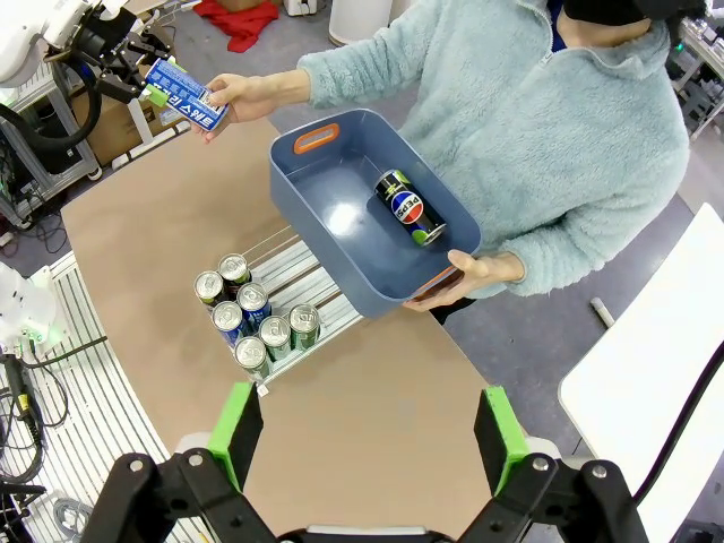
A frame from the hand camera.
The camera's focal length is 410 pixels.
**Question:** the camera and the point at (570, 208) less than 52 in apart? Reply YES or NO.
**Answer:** YES

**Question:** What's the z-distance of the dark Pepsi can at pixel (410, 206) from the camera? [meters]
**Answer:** Maybe 0.590 m.

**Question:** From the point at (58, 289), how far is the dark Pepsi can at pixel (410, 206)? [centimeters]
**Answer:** They're about 94.3 cm apart.

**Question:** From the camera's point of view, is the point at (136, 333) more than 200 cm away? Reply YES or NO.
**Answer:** NO

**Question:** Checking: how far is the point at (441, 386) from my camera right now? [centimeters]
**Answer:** That's 78.2 cm.

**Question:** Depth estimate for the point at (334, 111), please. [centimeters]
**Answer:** Around 217.4 cm.

